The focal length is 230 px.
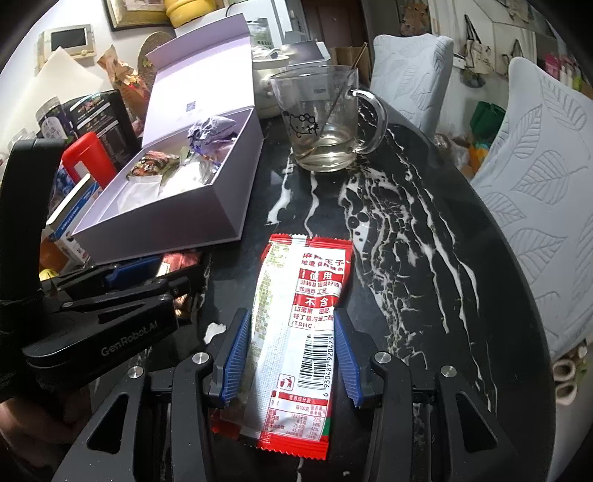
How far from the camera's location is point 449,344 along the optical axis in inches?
4.11

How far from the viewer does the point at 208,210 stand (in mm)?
168

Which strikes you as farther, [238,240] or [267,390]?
[238,240]

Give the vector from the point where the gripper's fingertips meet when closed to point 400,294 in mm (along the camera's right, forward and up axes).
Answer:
(69, 4, 10)

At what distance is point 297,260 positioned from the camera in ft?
0.473

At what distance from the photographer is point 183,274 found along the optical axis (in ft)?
0.499

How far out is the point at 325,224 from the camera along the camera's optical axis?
185mm

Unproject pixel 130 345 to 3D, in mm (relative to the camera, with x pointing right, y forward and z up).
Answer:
(-69, 74, -39)

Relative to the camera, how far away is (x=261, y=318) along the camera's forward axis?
120 mm

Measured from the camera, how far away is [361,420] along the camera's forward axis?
92 millimetres

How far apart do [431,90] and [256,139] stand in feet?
1.460

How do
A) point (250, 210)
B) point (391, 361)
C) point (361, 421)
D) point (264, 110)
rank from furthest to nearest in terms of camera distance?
1. point (264, 110)
2. point (250, 210)
3. point (361, 421)
4. point (391, 361)

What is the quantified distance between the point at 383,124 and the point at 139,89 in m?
0.471

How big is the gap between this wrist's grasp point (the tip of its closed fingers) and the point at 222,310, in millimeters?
55

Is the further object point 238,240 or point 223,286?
point 238,240

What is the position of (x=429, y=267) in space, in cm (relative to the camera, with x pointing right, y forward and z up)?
(9.7, 14.1, -1.0)

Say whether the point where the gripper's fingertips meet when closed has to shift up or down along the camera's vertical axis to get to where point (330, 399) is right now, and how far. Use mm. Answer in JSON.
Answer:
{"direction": "down", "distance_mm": 32}

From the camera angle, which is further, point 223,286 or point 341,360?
point 223,286

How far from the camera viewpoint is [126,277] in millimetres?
143

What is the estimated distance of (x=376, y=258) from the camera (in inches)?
6.10

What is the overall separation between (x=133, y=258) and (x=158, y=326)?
167 millimetres

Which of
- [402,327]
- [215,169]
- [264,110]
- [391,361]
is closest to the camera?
[391,361]

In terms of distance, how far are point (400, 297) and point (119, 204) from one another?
0.325 meters

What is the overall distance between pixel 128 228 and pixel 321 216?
0.597 feet

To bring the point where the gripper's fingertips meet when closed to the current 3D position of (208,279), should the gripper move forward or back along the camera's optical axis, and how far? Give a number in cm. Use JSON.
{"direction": "forward", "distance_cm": 4.4}

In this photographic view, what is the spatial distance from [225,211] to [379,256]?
0.394 ft

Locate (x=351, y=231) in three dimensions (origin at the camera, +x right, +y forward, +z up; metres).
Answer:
(0.047, 0.175, 0.017)
